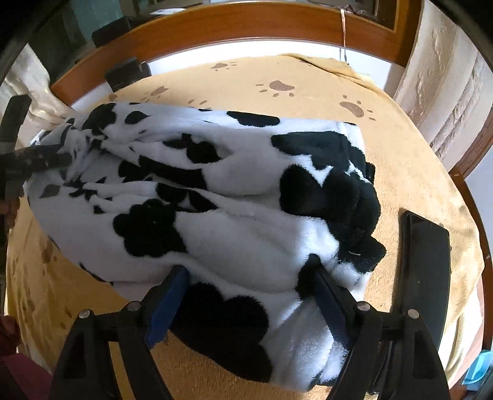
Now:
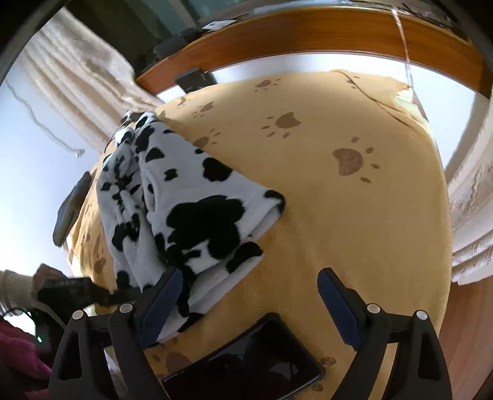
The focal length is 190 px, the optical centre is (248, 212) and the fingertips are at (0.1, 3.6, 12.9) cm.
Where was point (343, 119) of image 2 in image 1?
[326, 85]
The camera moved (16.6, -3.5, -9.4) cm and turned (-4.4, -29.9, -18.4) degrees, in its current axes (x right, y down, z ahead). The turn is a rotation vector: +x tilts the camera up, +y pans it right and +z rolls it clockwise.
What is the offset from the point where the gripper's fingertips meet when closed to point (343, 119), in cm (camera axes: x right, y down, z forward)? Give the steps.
Match in image 1: (326, 85)
Lens distortion: too large to triangulate
Depth by eye ~ 21.2 cm
Right of the camera ~ 12.9 cm
Down from the camera ~ -12.6 cm
From the fingertips = (right, down, depth) - fingertips = (12.9, -12.6, 21.2) - (0.1, 3.6, 12.9) = (12.8, -16.2, 8.3) cm
If I closed now, would that point be between the fingertips? no
